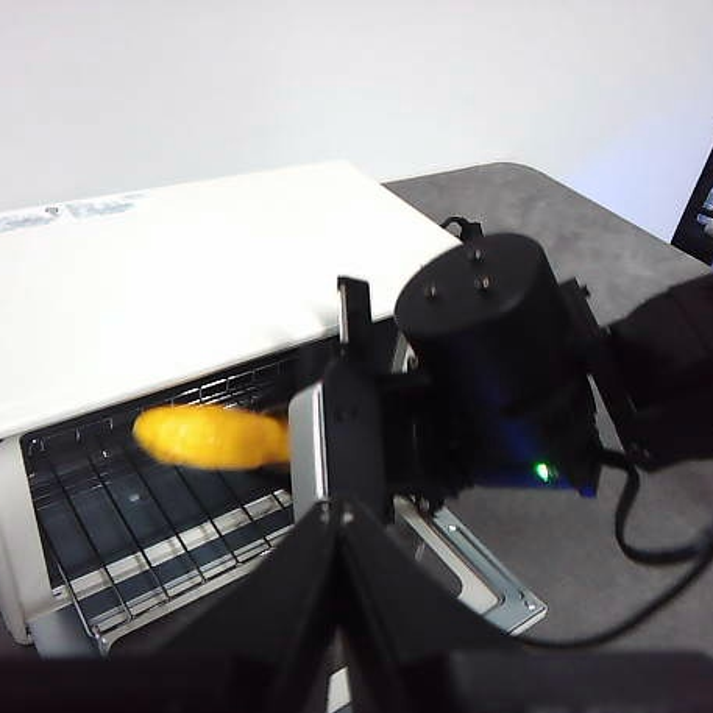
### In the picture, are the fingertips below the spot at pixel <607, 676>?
No.

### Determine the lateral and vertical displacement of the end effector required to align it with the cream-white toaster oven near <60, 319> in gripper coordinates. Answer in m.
Go 0.153 m to the left and 0.037 m down.

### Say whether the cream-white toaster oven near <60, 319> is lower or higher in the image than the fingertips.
In the image, the cream-white toaster oven near <60, 319> appears higher than the fingertips.

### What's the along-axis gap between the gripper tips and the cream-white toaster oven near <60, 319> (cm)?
27.1 cm or so.

